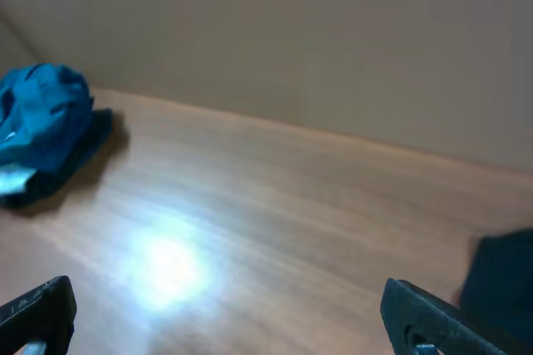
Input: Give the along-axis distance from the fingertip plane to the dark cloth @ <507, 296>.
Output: 0.181m
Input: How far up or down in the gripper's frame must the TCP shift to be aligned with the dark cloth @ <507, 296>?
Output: down by 0.182m
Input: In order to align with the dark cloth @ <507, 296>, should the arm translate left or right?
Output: right
